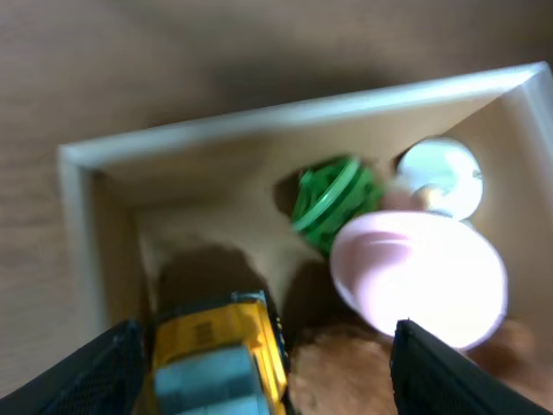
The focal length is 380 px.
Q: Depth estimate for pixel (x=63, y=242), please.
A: 0.208 meters
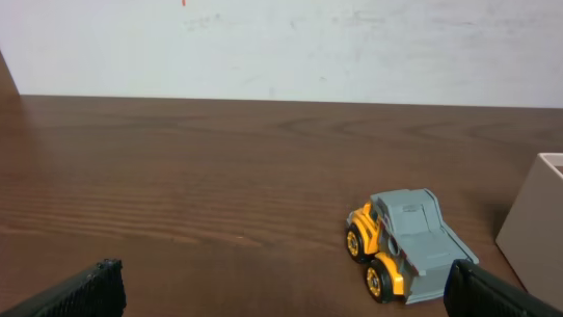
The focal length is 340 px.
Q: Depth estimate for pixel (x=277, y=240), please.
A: 0.332 meters
